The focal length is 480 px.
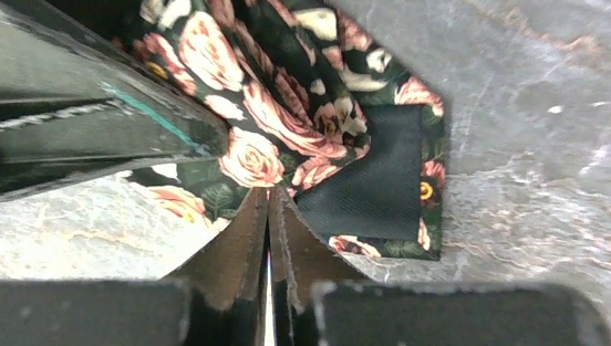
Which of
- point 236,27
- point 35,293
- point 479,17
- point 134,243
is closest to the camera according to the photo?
point 35,293

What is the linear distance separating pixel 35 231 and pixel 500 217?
21.5cm

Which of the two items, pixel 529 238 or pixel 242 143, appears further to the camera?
pixel 529 238

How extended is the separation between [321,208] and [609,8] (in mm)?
117

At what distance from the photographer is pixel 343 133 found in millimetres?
171

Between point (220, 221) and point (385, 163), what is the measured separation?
70 millimetres

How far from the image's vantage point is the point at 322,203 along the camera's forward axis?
0.184m

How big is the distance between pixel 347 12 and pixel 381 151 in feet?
0.181

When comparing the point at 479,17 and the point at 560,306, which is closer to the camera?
the point at 560,306

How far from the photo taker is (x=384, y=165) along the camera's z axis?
0.580ft

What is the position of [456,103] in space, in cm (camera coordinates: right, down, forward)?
(5.4, -2.5, 17.3)

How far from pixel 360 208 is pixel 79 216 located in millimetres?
138

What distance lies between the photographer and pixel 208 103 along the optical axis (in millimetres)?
143

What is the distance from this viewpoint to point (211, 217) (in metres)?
0.195

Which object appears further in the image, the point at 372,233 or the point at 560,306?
the point at 372,233

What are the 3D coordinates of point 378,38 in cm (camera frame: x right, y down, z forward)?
(2.7, -5.1, 17.9)

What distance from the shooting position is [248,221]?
111 millimetres

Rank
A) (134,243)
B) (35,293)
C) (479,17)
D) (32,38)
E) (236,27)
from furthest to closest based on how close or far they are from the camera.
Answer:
(134,243)
(479,17)
(236,27)
(32,38)
(35,293)

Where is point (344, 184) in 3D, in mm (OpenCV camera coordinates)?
(14, 4, 180)

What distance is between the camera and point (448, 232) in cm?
17.9

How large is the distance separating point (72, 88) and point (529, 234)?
0.507 feet

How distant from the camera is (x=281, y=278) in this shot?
0.080 metres

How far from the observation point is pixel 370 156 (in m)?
0.177
